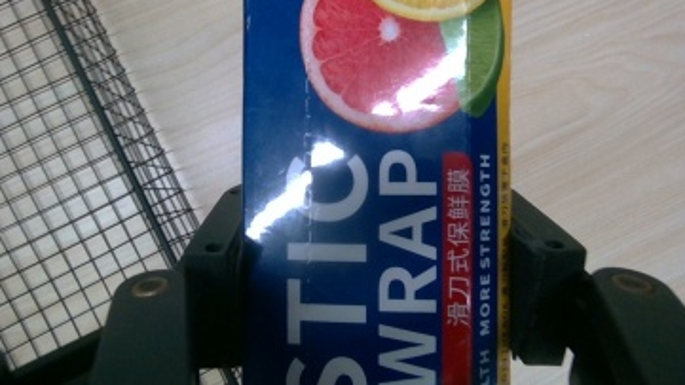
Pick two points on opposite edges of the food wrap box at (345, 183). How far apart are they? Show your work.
Actual size ≈ 4.9 cm
Edges: (243, 183), (509, 183)
Size in the image = 509 - 243 = 266 px
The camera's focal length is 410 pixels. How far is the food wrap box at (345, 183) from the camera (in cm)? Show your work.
Depth = focal length * actual size / size in the image = 410 * 4.9 / 266 = 7.6 cm
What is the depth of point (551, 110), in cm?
26.4
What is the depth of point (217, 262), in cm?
7.1
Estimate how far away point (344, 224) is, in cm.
7.5
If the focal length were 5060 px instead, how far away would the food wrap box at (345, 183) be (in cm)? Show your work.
Depth = focal length * actual size / size in the image = 5060 * 4.9 / 266 = 93.2 cm
